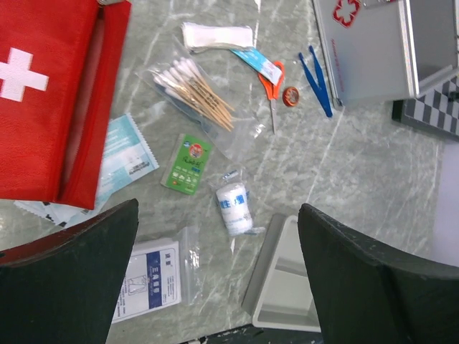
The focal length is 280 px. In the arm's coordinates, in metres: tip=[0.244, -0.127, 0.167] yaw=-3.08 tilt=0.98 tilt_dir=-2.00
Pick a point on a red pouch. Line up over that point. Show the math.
Red pouch: pixel (61, 46)
Where the gripper would land: (133, 182)
Offset right in the image ≈ -0.062 m
Offset up in the image ≈ 0.109 m
Image right, in the arm's axes = (cos(yaw), sin(yaw)) = (cos(-3.08), sin(-3.08)) = (-0.998, -0.062)
Image up, in the arm's axes = (-sin(yaw), cos(yaw)) = (0.062, -0.998)
Move = offset right × image right + offset up × image up = -0.062 × (-0.998, -0.062) + 0.109 × (0.062, -0.998) = (0.069, -0.105) m
Target = tip + move = (0.244, -0.127) + (0.069, -0.105) = (0.313, -0.232) m
Length of the move = √(0.069² + (-0.105)²) = 0.126 m
Lined up already (within 0.02 m)? 0.126 ≥ 0.02, so no
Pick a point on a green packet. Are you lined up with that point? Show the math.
Green packet: pixel (190, 155)
Where the gripper would land: (133, 182)
Offset right in the image ≈ 0.053 m
Offset up in the image ≈ 0.027 m
Image right, in the arm's axes = (cos(yaw), sin(yaw)) = (cos(-3.08), sin(-3.08)) = (-0.998, -0.062)
Image up, in the arm's axes = (-sin(yaw), cos(yaw)) = (0.062, -0.998)
Move = offset right × image right + offset up × image up = 0.053 × (-0.998, -0.062) + 0.027 × (0.062, -0.998) = (-0.051, -0.030) m
Target = tip + move = (0.244, -0.127) + (-0.051, -0.030) = (0.193, -0.157) m
Length of the move = √((-0.051)² + (-0.030)²) = 0.059 m
Lined up (within 0.02 m)? 0.059 ≥ 0.02, so no
